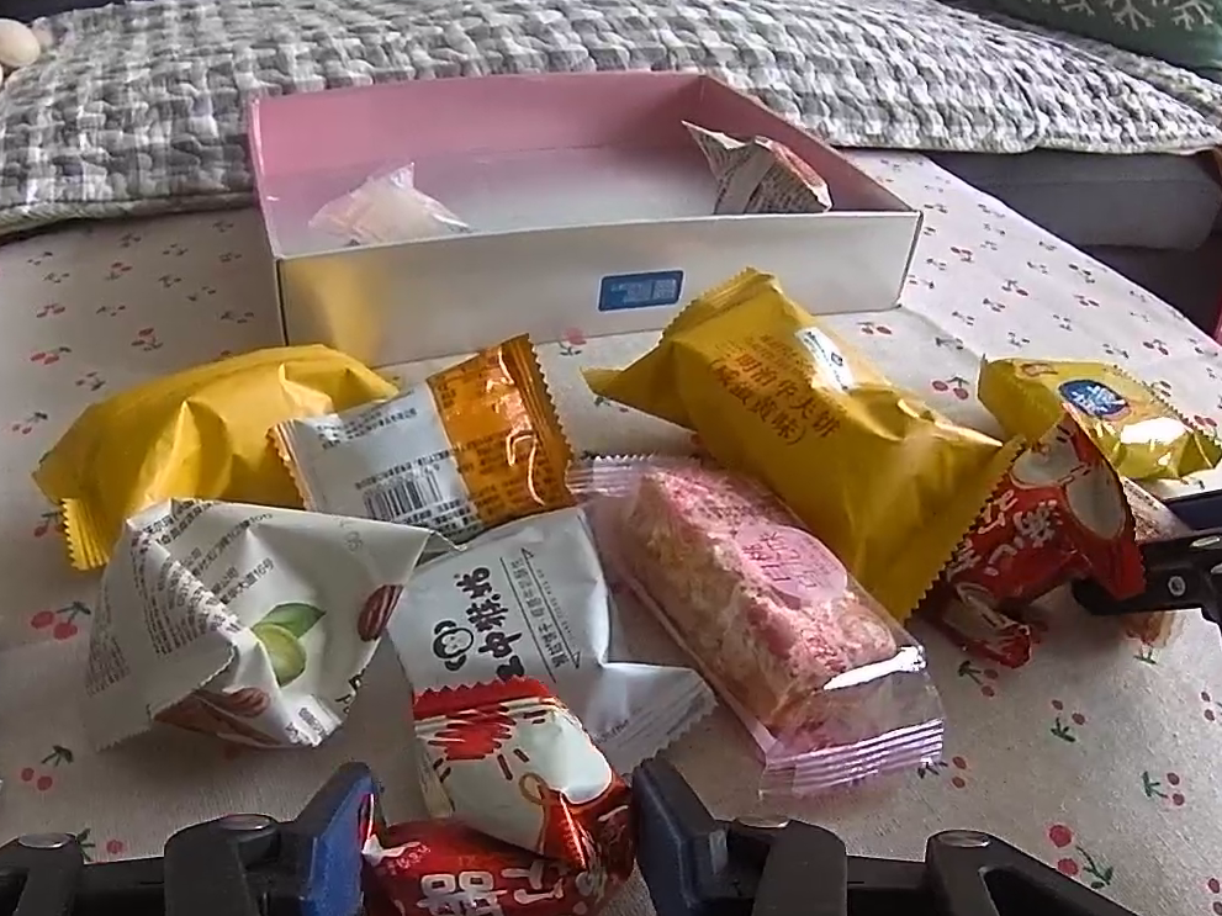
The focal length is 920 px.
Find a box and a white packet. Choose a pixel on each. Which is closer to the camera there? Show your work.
Box: at (581, 183), depth ~ 43.0 cm
White packet: at (307, 583), depth ~ 18.1 cm
Depths: 18.1 < 43.0
Answer: white packet
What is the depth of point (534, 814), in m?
0.131
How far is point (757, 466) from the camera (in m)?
0.225
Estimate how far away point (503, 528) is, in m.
0.233
